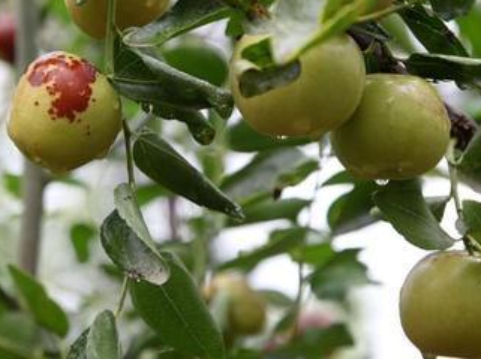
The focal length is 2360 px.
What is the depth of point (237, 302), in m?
0.91
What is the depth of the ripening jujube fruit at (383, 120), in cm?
59.5
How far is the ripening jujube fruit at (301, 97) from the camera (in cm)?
57.0
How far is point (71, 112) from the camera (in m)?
0.61
